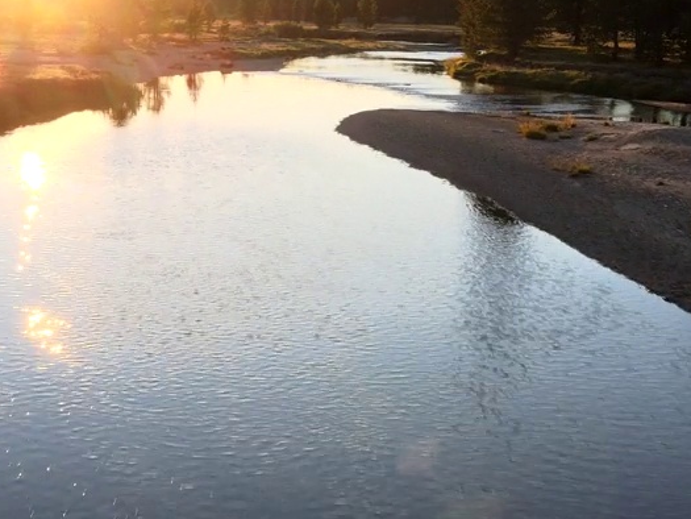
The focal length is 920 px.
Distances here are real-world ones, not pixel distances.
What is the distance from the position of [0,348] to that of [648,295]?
67.2 feet

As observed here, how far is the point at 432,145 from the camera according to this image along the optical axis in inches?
2354

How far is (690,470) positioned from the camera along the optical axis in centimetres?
1942

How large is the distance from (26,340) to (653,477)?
636 inches

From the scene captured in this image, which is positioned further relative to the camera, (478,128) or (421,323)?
(478,128)

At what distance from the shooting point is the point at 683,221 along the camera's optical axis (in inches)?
1577

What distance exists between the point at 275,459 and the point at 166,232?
19.9m

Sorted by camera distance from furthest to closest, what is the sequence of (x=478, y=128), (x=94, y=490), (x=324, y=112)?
(x=324, y=112) → (x=478, y=128) → (x=94, y=490)

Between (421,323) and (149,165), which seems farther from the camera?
(149,165)

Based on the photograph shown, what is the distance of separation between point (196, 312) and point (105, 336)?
3144 mm

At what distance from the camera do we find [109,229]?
3745 cm

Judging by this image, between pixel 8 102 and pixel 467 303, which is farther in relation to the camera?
pixel 8 102

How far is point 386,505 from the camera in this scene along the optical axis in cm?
1738

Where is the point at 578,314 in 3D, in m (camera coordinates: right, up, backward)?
(7.09, -1.66, -29.25)

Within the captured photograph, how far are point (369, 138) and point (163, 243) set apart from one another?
29962 mm

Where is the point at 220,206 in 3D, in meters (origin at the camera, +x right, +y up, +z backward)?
(-5.85, 2.48, -42.31)

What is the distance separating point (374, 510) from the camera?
677 inches

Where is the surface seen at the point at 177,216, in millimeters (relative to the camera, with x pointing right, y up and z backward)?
(-7461, 1889, -40004)

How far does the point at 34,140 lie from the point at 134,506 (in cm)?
5034

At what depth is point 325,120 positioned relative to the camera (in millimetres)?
72838

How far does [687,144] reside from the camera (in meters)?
54.7

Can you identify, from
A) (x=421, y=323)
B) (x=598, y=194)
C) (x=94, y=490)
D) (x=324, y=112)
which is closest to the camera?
(x=94, y=490)

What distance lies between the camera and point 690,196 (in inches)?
1717
